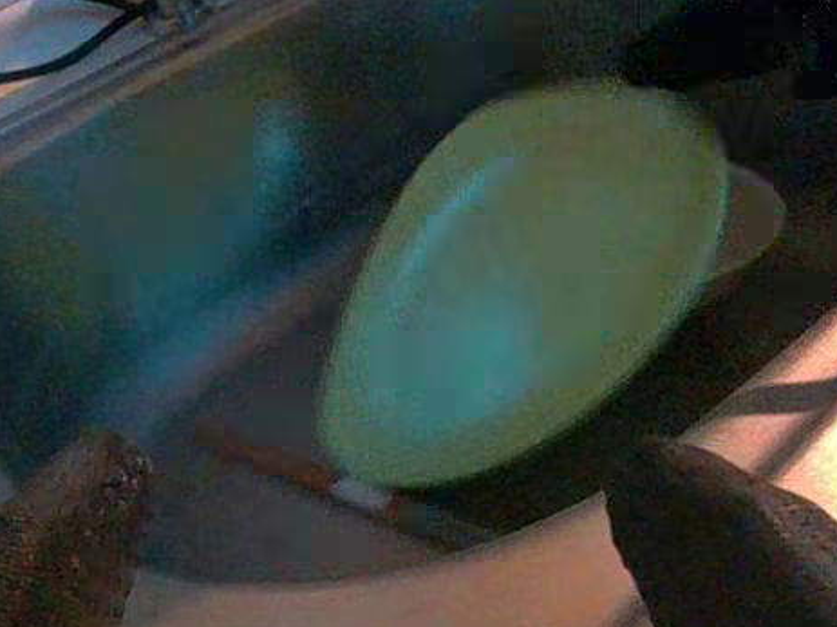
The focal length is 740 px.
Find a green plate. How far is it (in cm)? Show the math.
Location: (546, 246)
Endpoints: (358, 476), (670, 96)
Apparent size = √((670 − 358)² + (476 − 96)²) = 492 px
True size ≈ 22.6 cm
Distance from the camera = focal length × true size ÷ apparent size = 740 × 22.6 ÷ 492 = 34.0 cm
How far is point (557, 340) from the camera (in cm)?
33.0
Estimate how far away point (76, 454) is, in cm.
9.1
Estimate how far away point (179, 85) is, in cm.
40.2
